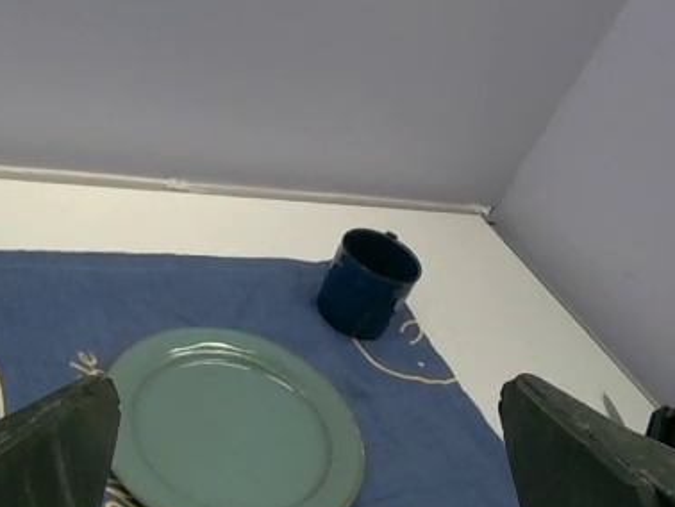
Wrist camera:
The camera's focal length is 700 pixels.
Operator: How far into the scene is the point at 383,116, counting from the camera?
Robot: The point at 383,116 sits about 93.1 cm away.
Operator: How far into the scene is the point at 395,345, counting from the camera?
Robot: The point at 395,345 sits about 73.8 cm away.
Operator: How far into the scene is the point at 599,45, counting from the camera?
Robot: The point at 599,45 sits about 101.4 cm away.
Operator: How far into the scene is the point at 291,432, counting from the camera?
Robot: The point at 291,432 sits about 57.9 cm away.
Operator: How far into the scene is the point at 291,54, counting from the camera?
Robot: The point at 291,54 sits about 81.3 cm away.
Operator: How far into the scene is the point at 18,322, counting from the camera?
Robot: The point at 18,322 sits about 55.6 cm away.
